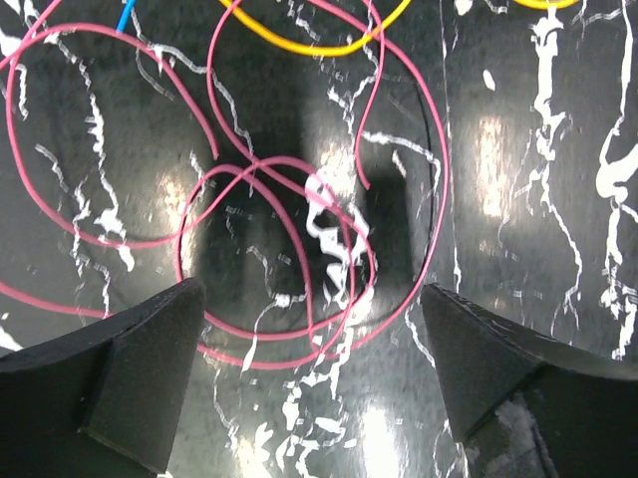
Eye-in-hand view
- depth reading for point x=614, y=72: 16.1 centimetres
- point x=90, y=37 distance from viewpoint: 14.2 centimetres
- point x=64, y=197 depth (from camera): 15.5 centimetres
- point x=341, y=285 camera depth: 17.5 centimetres
